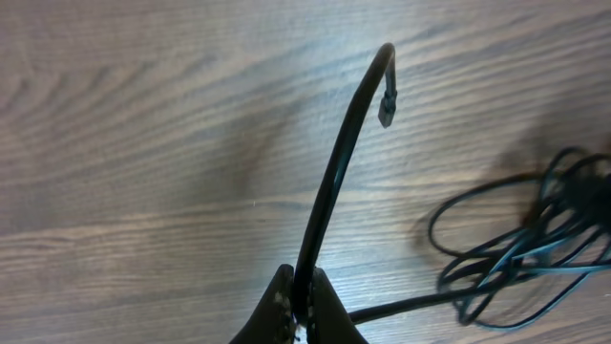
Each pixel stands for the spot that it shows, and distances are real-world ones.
1. Estimate the distance that separates pixel (67,314) and pixel (452,168).
It comes to 36 centimeters.
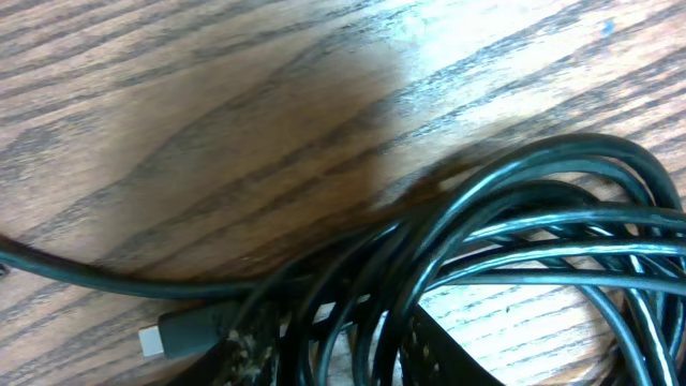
2. Estimate the distance that separates pixel (212,55) and pixel (450,131).
It comes to 6 centimeters.
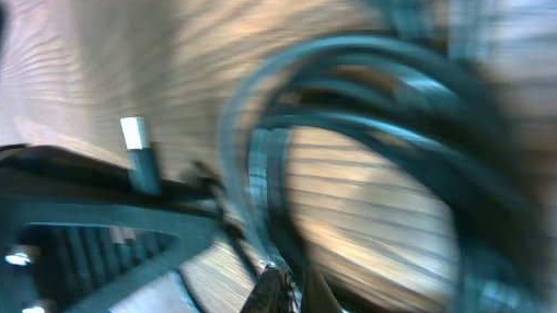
3. Estimate the distance that separates pixel (538,118) and pixel (372,131).
It comes to 4 centimeters.
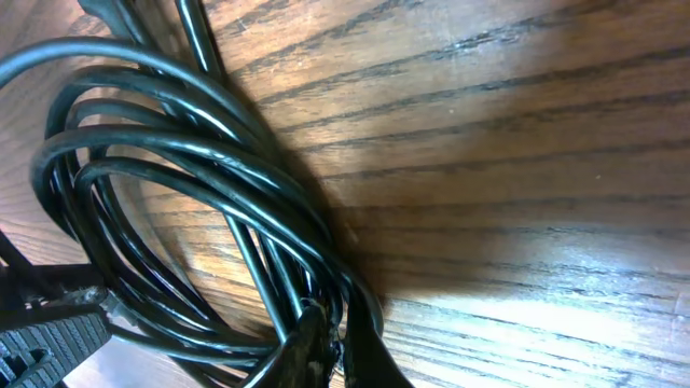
4. Estimate the distance that separates pixel (258,175) and pixel (98,74).
It comes to 5 centimeters.
